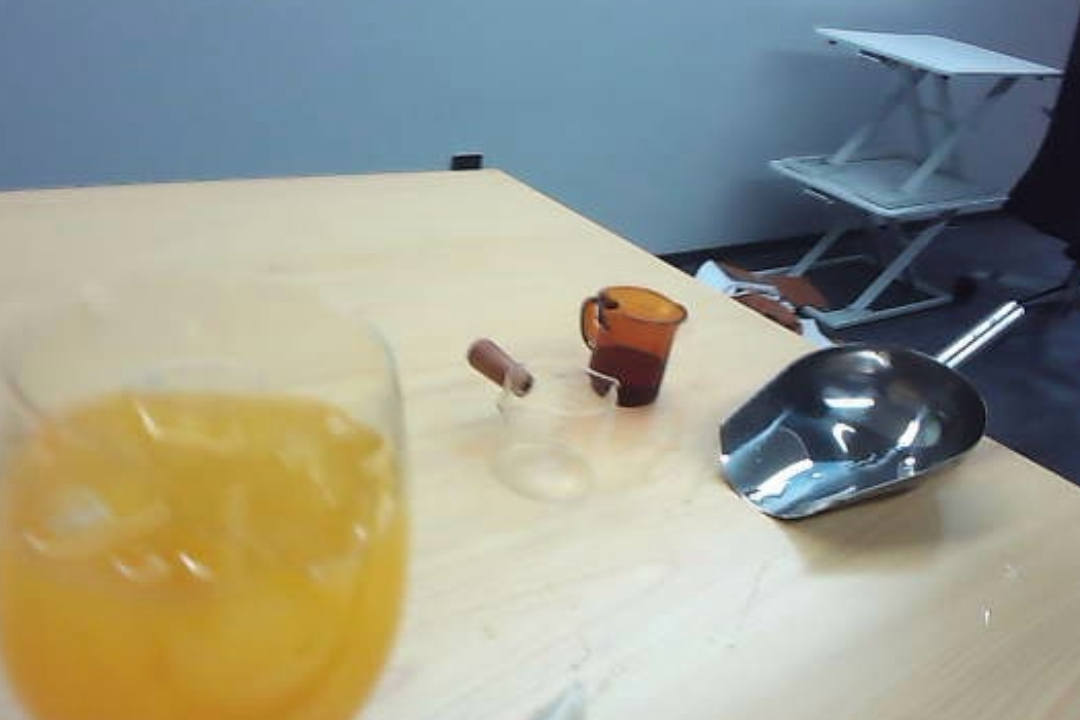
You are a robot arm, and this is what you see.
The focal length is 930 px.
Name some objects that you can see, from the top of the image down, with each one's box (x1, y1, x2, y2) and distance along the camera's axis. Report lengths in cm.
1. white standing desk: [761, 27, 1061, 327]; 283.2 cm
2. amber glass measuring cup: [580, 286, 687, 407]; 57.4 cm
3. metal scoop: [720, 302, 1022, 518]; 58.3 cm

